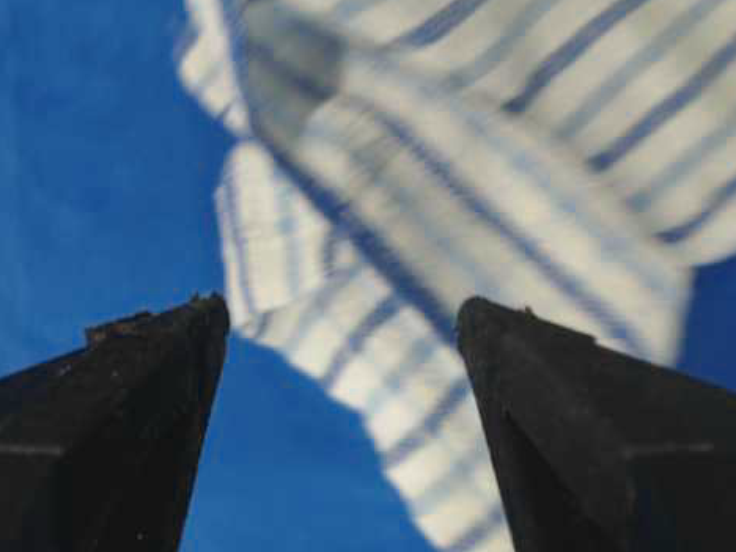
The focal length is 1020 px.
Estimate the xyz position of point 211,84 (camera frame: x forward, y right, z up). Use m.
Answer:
(0.266, -0.041, 0.050)

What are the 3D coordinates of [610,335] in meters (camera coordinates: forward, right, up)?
(0.256, 0.060, -0.015)

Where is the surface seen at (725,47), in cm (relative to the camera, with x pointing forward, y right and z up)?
(26.8, 9.3, 5.9)

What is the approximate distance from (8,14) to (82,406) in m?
0.207

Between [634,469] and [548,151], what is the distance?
18.9 centimetres

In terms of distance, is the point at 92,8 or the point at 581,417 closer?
the point at 581,417

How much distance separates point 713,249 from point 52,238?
169 millimetres

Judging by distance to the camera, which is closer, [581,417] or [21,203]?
[581,417]

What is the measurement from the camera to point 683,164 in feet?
0.865

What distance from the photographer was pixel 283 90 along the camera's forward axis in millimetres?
264

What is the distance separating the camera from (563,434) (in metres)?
0.102

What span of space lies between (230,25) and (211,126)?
0.027 metres

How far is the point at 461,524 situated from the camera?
25.2cm

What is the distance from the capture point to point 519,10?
0.269 m

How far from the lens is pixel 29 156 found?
0.265m

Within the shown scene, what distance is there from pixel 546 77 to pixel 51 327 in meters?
0.143

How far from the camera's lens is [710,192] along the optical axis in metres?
0.263

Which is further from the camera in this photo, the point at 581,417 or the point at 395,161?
the point at 395,161

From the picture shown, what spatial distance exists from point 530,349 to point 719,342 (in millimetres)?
161

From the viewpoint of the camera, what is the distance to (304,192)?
0.856ft

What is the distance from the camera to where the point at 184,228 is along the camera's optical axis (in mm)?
262
